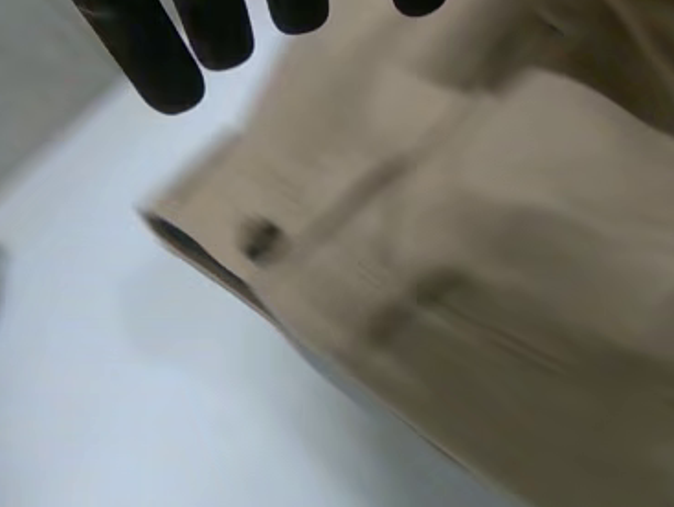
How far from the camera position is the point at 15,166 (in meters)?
0.712

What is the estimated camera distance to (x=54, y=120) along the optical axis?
0.718 m

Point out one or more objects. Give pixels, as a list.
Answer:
- beige cloth [566, 285]

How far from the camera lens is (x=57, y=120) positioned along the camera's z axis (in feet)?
2.363

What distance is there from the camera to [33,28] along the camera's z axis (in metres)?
0.687
